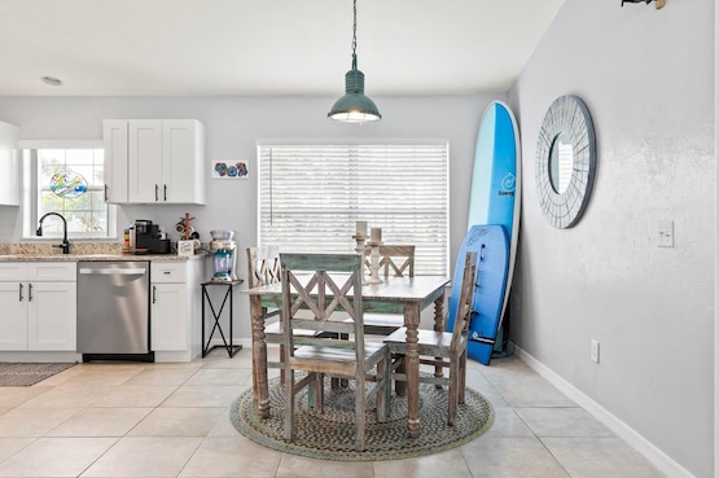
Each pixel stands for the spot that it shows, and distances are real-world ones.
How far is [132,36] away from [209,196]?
1.64 metres

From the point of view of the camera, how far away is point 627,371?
267 cm

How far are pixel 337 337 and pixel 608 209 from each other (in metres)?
2.14

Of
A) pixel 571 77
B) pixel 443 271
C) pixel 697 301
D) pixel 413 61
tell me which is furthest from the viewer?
pixel 443 271

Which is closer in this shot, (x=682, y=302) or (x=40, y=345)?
(x=682, y=302)

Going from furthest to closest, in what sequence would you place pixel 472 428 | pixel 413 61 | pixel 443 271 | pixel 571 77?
pixel 443 271, pixel 413 61, pixel 571 77, pixel 472 428

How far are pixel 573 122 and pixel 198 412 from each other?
10.4ft

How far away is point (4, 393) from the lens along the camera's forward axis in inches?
136

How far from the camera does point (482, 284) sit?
4.36 metres

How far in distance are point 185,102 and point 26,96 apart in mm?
1598

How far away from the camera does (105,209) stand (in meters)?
4.85

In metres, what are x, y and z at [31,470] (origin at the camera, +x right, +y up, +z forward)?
(-1.61, -1.14, 2.34)

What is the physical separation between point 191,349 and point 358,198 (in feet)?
7.14

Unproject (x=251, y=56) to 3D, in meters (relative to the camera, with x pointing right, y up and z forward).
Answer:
(-0.94, 1.60, 4.09)

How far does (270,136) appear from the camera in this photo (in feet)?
15.9

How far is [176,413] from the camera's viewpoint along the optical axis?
3081 millimetres

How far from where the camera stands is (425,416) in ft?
9.80

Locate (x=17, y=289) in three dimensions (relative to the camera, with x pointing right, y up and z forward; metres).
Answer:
(-3.07, -0.45, 4.21)

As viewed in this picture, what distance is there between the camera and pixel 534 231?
4067mm

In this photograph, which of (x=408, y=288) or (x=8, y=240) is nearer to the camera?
(x=408, y=288)

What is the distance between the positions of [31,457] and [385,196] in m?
3.54

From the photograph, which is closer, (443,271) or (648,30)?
(648,30)

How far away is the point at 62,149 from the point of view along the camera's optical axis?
4772mm
